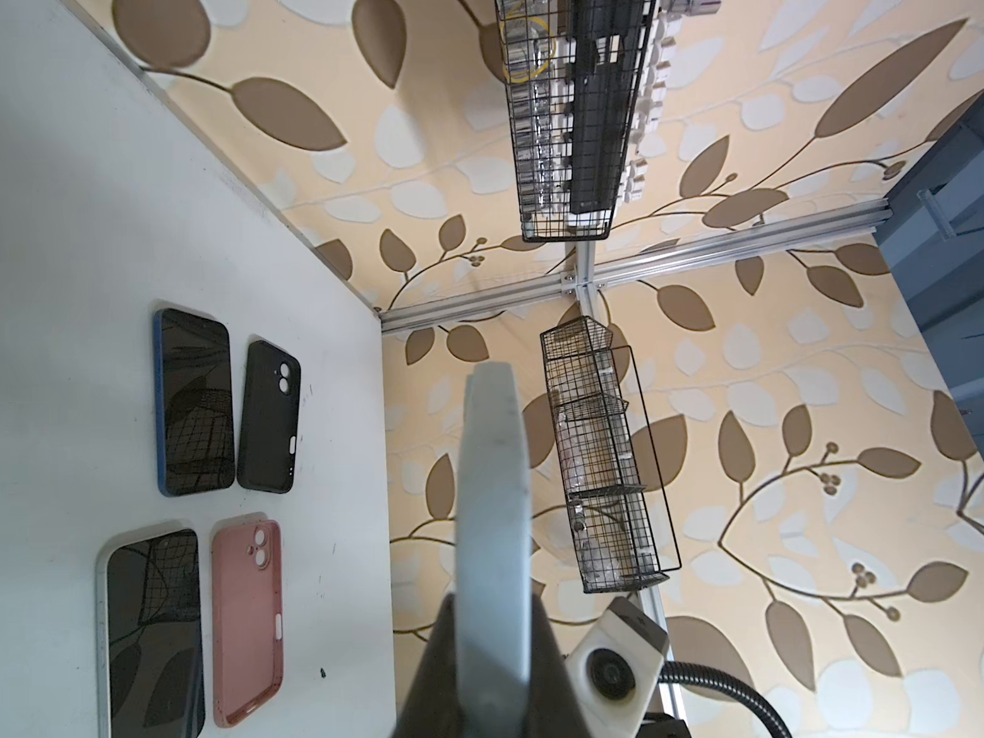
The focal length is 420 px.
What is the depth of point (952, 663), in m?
0.577
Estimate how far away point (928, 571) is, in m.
0.610
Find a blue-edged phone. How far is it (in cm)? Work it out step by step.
Pixel: (194, 399)
Edge pixels: (190, 313), (197, 493)
Apparent span = sqrt((197 - 190)**2 + (493 - 313)**2) = 180 px
Real span ~ 14.8 cm
Distance = focal length * real span / apparent span = 420 * 14.8 / 180 = 34.5 cm
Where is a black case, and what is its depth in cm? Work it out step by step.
Pixel: (270, 417)
Edge pixels: (263, 491), (276, 347)
Apparent span = sqrt((276 - 263)**2 + (491 - 347)**2) = 145 px
Real span ~ 15.4 cm
Distance = focal length * real span / apparent span = 420 * 15.4 / 145 = 44.6 cm
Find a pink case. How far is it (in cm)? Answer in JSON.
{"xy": [248, 624], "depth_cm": 38.7}
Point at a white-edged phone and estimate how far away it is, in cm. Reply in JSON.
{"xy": [153, 642], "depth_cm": 30.0}
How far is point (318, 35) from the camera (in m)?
0.398
